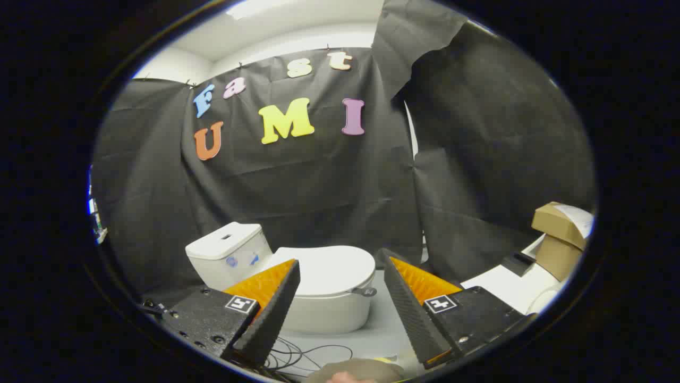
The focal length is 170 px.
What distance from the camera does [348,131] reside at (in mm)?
1079

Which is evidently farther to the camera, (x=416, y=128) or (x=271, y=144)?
(x=271, y=144)

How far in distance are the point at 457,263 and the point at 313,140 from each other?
1187mm

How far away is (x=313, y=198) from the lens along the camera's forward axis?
46.34 inches

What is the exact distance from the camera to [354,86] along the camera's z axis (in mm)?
1027

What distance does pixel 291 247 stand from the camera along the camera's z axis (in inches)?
49.18

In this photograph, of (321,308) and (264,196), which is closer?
(321,308)

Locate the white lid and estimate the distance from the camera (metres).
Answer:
(332, 268), 0.558 metres

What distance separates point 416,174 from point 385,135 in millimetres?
351

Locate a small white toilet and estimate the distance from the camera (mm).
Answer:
(324,308), 398 mm

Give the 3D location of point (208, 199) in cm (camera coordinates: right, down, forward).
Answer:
(-116.2, 5.6, 111.0)

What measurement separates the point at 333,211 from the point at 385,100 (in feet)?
3.187

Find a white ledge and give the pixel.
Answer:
[504,287]

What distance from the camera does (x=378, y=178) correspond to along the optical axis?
1142 mm

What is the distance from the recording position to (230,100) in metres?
0.998

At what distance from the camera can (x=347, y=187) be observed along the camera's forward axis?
1.170 m

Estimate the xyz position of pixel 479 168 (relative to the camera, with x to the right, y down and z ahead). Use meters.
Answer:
(0.500, -0.107, 0.481)

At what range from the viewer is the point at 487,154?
41.7 cm

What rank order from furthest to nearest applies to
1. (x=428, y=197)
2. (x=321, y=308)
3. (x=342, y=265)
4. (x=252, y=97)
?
(x=252, y=97), (x=428, y=197), (x=342, y=265), (x=321, y=308)

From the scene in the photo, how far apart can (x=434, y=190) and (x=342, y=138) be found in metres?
0.700
